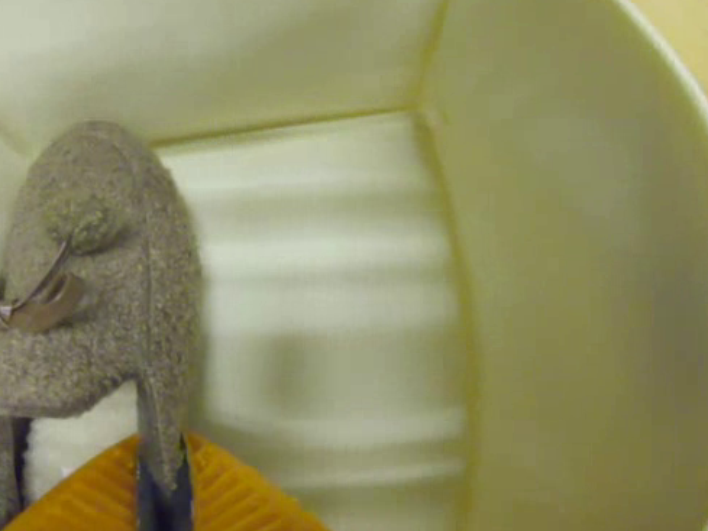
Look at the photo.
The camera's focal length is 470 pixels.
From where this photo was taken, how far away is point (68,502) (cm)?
About 8.1 centimetres.
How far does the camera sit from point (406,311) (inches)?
About 7.3 inches.
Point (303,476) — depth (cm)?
About 16.1 centimetres.
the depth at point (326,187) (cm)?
About 19.8 centimetres.
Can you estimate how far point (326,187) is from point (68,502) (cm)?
About 16.4 centimetres.
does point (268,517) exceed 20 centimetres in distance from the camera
No.
